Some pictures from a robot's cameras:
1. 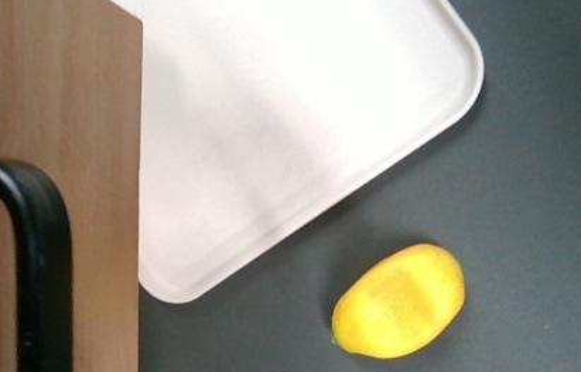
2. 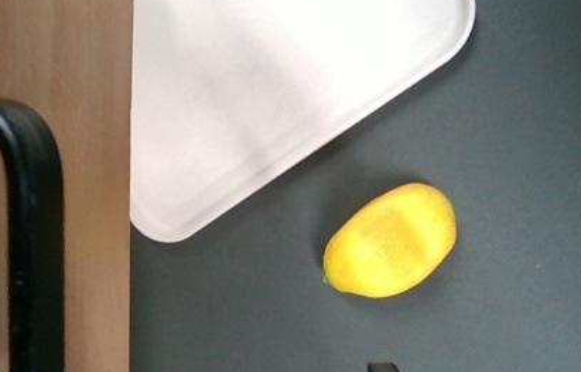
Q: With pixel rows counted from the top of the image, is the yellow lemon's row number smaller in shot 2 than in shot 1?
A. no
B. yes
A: B
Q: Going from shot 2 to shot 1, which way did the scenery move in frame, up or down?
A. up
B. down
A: B
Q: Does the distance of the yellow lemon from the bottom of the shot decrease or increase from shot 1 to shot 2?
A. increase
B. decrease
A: A
